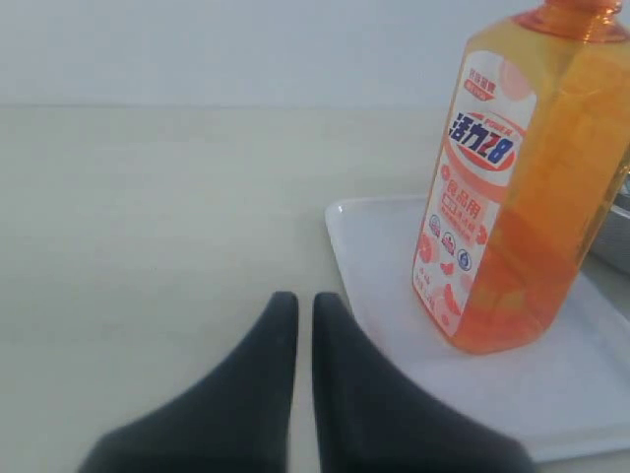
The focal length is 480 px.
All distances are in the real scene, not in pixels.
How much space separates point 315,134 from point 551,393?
381 mm

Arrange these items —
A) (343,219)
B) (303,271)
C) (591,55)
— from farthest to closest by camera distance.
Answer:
(343,219) > (303,271) > (591,55)

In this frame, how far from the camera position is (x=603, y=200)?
25.8 centimetres

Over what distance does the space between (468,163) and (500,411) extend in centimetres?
14.2

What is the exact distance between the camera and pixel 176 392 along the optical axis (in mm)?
279

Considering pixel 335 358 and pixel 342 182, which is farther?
pixel 342 182

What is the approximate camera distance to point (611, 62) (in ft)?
0.747

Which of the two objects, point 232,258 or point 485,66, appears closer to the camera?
point 485,66

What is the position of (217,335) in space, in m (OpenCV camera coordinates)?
(-0.062, 0.079, 0.315)

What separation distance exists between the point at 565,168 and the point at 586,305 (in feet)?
0.514

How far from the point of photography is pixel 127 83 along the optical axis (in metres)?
0.606

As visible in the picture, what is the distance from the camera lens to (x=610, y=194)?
258 mm

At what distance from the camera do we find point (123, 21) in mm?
567

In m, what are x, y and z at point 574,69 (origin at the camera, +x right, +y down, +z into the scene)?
(0.122, -0.067, 0.228)

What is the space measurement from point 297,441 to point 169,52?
0.489 metres

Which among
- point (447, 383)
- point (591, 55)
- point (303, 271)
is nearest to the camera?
point (591, 55)

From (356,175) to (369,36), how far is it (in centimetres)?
20.8

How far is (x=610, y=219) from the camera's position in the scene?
33.4 cm

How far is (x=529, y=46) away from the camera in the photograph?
0.235 metres

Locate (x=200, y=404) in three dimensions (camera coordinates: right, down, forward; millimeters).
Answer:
(-15, 26, 66)

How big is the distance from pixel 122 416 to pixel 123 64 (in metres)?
0.457

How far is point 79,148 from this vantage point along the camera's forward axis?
52.2 cm

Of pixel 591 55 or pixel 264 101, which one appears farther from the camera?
pixel 264 101
